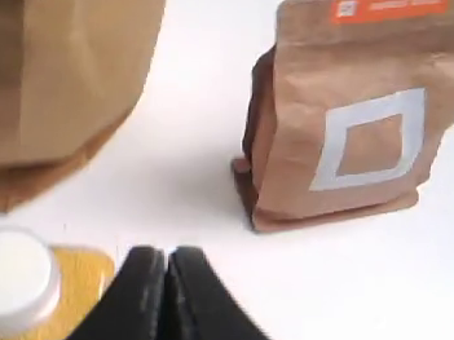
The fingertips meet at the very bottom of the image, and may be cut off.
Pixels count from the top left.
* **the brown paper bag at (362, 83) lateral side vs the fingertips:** Right.
